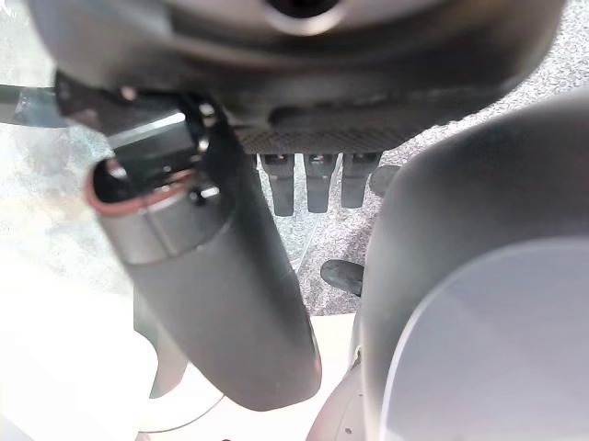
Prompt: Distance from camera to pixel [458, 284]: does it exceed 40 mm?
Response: yep

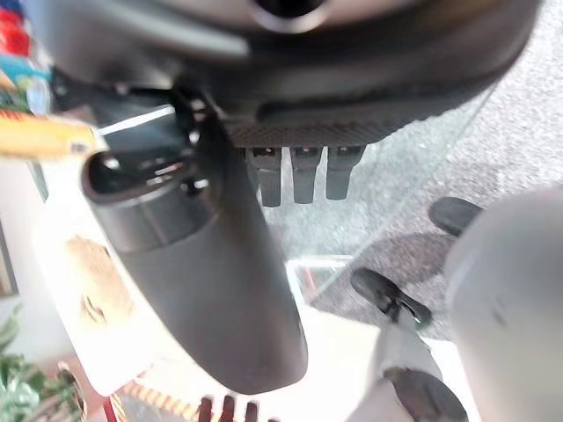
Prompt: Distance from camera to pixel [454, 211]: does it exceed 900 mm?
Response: nope

